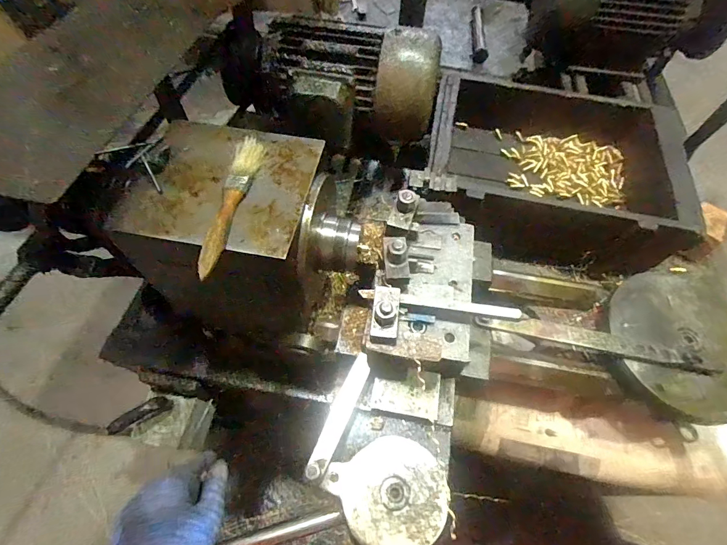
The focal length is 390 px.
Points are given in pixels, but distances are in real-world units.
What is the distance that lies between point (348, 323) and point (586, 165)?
0.605 m

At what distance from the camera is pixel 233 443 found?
1.123 metres

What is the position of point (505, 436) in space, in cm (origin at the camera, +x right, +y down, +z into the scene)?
(19.6, 22.6, 53.0)

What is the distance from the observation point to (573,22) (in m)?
0.773

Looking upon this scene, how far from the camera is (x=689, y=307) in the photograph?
498 millimetres

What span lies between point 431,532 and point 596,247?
54.8cm

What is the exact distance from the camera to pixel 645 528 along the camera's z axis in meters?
1.151

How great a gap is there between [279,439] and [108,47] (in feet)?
3.514

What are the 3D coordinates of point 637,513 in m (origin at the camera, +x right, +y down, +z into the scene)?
(0.829, 0.732, 1.168)

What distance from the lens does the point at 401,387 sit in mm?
418

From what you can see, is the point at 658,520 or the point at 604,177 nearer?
the point at 604,177

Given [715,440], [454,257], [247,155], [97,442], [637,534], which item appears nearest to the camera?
[247,155]

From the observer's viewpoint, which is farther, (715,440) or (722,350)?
(715,440)

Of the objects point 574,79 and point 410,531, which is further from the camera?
point 574,79

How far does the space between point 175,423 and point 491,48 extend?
95.3 cm

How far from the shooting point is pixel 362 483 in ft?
1.197

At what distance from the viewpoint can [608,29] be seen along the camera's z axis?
0.749 meters

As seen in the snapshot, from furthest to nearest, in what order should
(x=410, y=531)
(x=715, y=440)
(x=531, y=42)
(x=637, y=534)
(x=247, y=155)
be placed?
(x=637, y=534) > (x=531, y=42) > (x=715, y=440) > (x=247, y=155) > (x=410, y=531)

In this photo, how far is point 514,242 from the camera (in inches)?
27.96

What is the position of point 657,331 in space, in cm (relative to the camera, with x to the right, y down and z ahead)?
(36.0, 7.3, 47.2)

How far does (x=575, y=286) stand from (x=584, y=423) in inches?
7.56

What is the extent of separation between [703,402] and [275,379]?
1.750 ft

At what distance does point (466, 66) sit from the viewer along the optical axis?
808 millimetres
